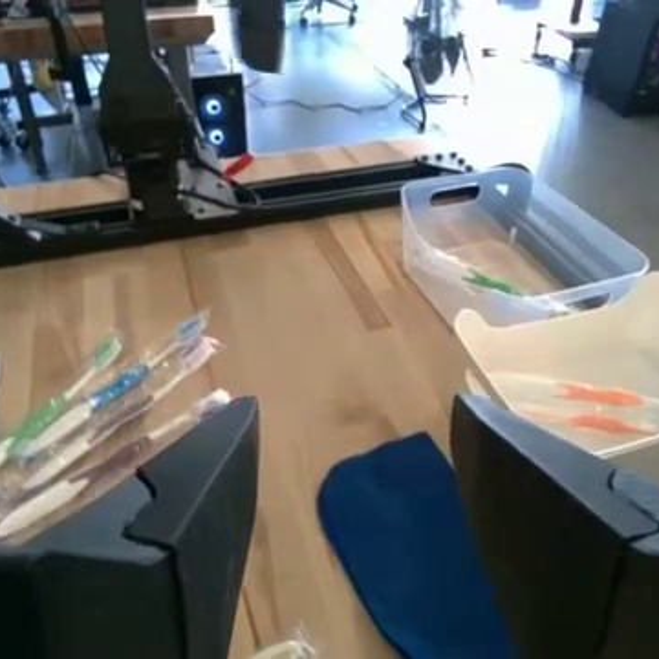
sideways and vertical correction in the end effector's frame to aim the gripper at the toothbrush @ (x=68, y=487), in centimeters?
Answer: Shift 17.2 cm to the left and 18.3 cm down.
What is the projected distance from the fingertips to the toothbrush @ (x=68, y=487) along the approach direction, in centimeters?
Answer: Close to 23.3 cm.
